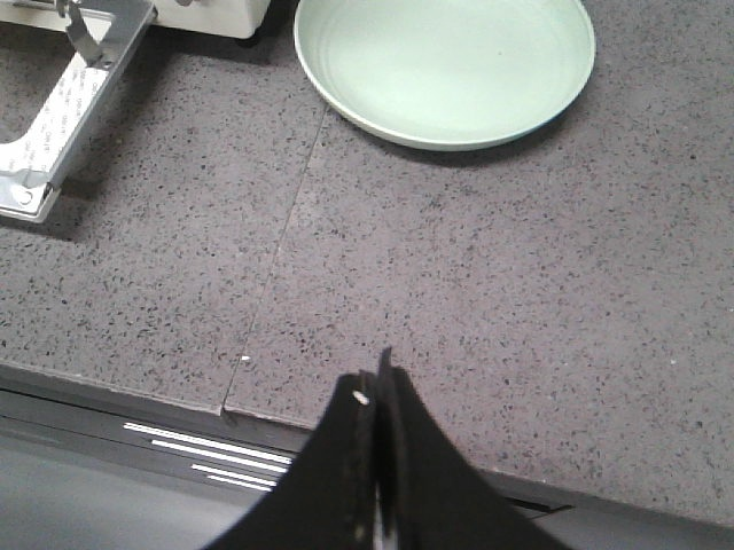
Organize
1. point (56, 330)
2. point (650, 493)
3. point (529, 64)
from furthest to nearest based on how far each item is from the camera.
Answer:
1. point (529, 64)
2. point (56, 330)
3. point (650, 493)

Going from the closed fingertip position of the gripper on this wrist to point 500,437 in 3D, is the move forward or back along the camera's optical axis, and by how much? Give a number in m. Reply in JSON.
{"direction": "forward", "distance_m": 0.159}

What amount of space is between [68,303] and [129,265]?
0.118 feet

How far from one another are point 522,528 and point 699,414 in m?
0.268

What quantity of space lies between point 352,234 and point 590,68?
0.606 feet

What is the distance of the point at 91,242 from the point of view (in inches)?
12.72

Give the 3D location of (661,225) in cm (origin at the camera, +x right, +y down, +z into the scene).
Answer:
(17.5, -2.1, 33.5)

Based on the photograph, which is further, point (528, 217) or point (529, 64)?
point (529, 64)

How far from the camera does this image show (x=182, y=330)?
29.9cm

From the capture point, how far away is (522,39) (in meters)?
0.402

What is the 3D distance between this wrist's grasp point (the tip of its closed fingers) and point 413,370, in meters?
0.177

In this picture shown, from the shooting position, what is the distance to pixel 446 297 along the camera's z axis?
12.22 inches

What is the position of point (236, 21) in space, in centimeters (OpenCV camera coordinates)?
(-7.9, -15.0, 35.6)

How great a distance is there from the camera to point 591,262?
322 millimetres

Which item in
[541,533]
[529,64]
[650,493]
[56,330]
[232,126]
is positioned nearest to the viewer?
[541,533]

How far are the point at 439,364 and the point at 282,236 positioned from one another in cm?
11.6

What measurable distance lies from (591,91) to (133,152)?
304 mm

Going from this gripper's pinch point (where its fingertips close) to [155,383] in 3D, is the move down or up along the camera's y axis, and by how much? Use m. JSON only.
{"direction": "down", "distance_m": 0.029}

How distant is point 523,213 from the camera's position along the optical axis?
0.338 m

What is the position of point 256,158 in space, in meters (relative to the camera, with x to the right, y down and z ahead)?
(-0.067, -0.065, 0.355)

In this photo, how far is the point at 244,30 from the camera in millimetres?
361

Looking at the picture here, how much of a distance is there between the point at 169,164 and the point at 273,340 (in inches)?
5.37

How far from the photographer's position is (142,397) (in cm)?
28.2

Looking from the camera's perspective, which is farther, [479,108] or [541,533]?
[479,108]

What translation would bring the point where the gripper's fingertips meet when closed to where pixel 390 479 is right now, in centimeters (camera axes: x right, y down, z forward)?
(0.1, 0.1, -3.0)

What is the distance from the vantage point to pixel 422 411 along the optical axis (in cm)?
9.5

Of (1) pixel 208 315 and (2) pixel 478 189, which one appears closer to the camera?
(1) pixel 208 315
